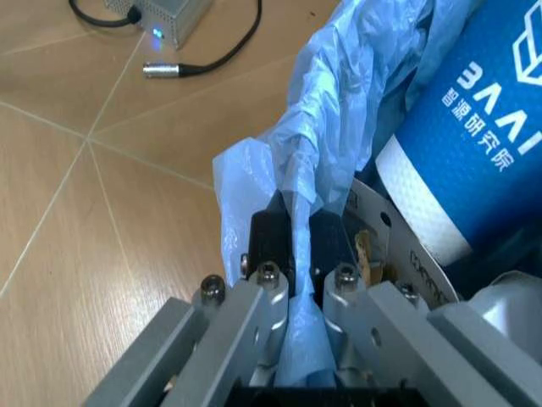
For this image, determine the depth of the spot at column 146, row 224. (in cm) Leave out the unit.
33.8
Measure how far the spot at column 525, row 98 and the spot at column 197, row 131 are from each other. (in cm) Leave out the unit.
35.5
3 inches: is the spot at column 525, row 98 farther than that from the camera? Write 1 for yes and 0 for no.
1
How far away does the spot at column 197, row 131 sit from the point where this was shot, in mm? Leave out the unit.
396
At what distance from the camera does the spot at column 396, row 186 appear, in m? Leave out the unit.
0.168
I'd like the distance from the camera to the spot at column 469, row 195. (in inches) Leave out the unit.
5.5
